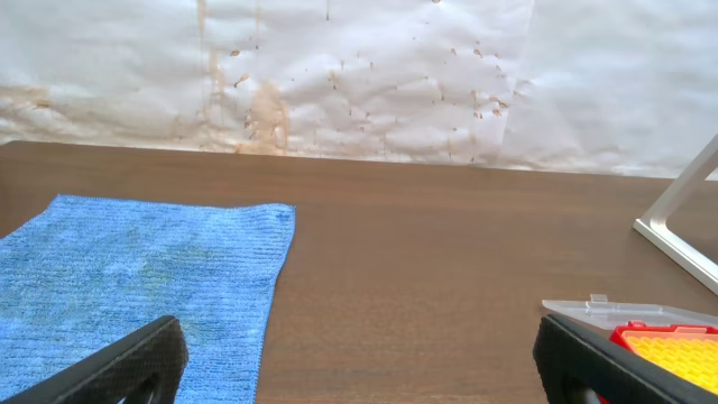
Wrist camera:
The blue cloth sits 33.7 centimeters from the camera.
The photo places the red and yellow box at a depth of 24.3 centimeters.
